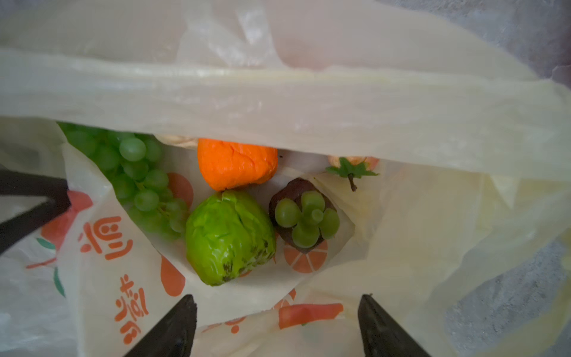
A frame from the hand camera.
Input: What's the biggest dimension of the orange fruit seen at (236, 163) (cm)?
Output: 6
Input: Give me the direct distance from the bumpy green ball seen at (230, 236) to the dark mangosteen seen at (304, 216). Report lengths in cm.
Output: 6
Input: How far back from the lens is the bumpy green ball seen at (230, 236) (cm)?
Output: 14
